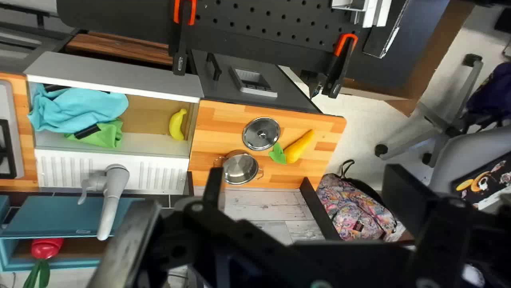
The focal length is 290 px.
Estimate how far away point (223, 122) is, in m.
0.680
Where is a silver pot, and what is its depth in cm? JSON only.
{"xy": [240, 164], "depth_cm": 75.3}
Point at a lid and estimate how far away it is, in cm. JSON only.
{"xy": [261, 131], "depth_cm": 71.7}
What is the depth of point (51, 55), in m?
0.664
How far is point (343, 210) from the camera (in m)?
1.312
